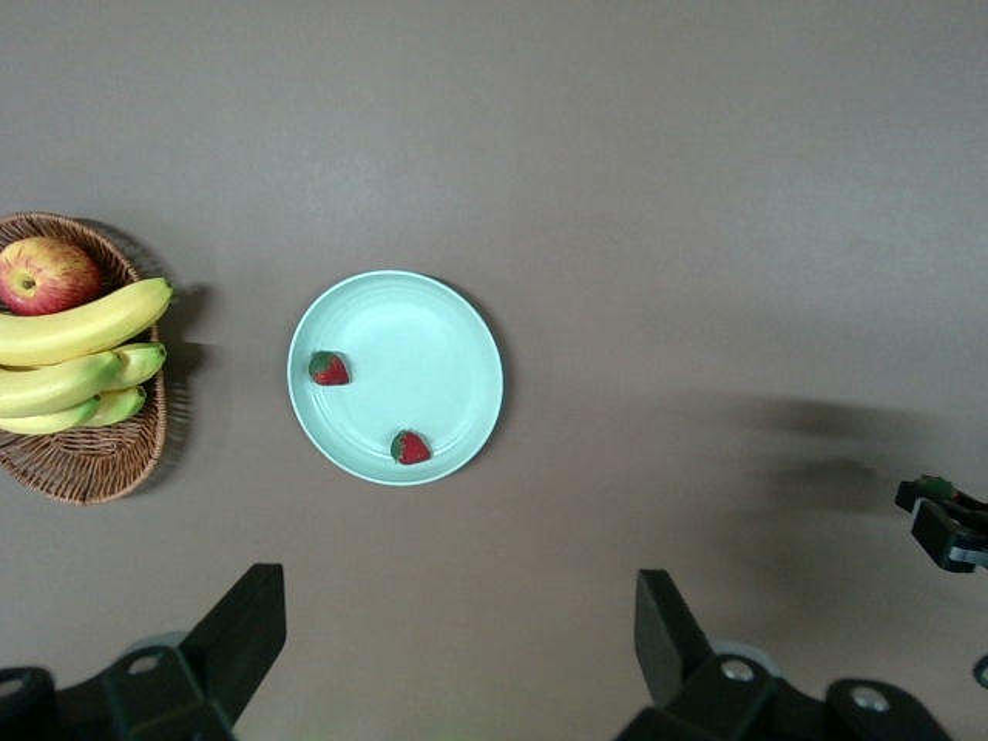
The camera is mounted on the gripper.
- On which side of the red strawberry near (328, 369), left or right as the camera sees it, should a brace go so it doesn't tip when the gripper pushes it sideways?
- Left.
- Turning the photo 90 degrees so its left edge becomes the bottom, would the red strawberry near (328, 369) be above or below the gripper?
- Below.
